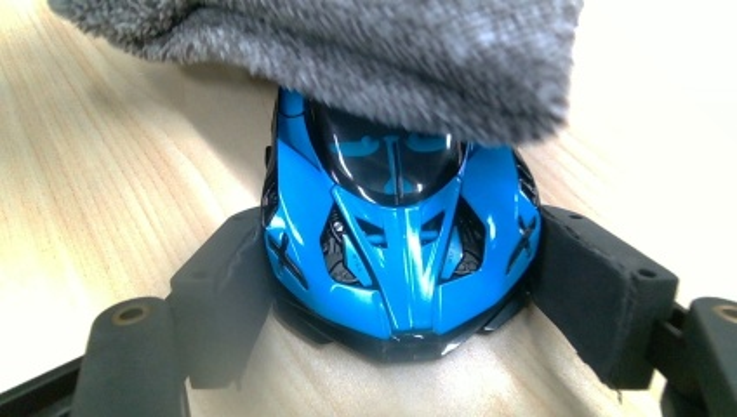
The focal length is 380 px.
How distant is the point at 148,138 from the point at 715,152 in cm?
19.5

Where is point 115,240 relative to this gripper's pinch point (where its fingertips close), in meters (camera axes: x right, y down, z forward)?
(-0.085, 0.003, 0.000)

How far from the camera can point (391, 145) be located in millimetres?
79

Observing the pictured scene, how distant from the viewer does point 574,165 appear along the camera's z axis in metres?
0.12

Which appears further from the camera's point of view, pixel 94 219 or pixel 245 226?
pixel 94 219

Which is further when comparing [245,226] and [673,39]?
[673,39]

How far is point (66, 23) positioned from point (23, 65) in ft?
0.09

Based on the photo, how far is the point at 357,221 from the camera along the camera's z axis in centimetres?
7.6

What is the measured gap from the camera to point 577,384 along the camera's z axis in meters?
0.09

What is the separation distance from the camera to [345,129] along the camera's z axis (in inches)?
3.17

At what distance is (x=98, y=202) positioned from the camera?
119 millimetres

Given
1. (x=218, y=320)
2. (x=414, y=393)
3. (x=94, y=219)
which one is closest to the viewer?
(x=218, y=320)

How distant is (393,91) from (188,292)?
55 mm

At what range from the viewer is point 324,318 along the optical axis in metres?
0.07

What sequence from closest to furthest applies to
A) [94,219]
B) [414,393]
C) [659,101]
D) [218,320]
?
1. [218,320]
2. [414,393]
3. [94,219]
4. [659,101]

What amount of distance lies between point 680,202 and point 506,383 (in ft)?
0.27

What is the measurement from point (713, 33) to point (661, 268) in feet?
0.52

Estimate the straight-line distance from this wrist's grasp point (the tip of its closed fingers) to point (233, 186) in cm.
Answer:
5.5

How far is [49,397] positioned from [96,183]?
0.297 feet

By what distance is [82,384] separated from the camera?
4.6 centimetres

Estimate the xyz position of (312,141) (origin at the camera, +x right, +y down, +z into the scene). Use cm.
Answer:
(-1.2, -1.4, 8.2)

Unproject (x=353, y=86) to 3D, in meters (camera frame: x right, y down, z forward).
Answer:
(-0.003, -0.027, 0.084)

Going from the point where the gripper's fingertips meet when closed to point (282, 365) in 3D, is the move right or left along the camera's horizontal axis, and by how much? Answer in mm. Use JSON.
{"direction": "left", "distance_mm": 30}

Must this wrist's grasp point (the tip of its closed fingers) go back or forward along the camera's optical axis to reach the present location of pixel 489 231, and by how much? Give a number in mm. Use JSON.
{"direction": "back", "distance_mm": 36}

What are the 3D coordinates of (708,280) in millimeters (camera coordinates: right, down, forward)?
(95, 20, 105)

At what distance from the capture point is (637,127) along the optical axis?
0.13 m
